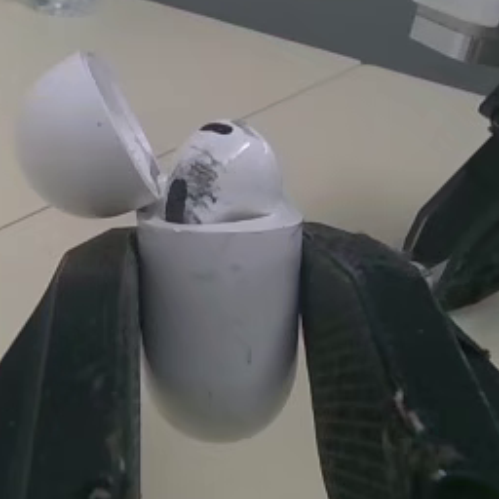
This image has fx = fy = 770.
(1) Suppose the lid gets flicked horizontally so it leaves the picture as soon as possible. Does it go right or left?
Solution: left
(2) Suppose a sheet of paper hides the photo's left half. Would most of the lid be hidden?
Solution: yes
